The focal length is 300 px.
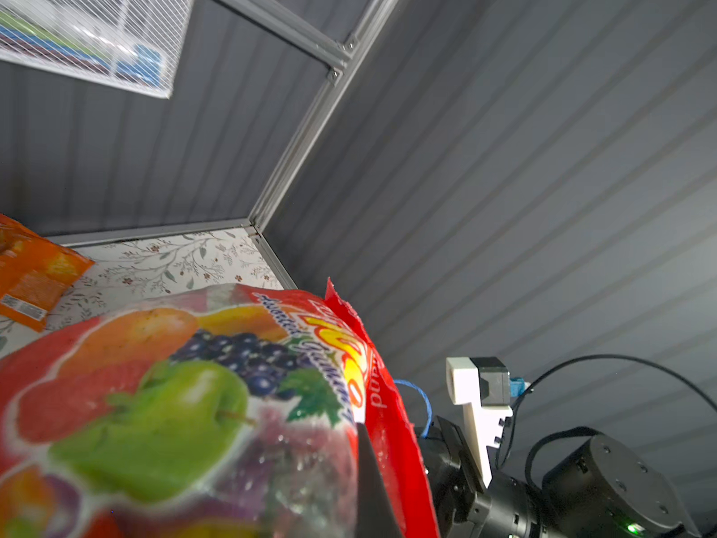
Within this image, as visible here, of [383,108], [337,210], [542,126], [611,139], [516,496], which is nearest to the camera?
[516,496]

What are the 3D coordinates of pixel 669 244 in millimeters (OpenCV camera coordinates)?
(444, -33, 448)

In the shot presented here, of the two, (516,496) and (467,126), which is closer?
(516,496)

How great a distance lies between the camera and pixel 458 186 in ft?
1.896

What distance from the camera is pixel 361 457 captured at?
7.6 cm

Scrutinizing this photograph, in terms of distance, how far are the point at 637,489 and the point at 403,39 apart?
2.208ft

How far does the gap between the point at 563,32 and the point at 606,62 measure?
0.075m

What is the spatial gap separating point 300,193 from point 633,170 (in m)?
0.650

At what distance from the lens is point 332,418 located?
77 mm

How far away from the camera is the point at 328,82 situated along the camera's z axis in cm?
65.6

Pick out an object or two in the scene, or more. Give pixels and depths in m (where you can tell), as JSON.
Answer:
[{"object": "small orange packet", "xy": [10, 279], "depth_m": 0.396}, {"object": "red fruit-gummy packet", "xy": [150, 409]}]

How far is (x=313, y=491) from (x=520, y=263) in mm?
571

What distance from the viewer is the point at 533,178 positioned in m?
0.514

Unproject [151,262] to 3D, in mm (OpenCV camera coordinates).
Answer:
(-411, -12, 581)

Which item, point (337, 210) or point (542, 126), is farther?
point (337, 210)

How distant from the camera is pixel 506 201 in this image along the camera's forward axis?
0.541 metres

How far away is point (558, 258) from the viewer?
0.518m

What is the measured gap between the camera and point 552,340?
0.546m
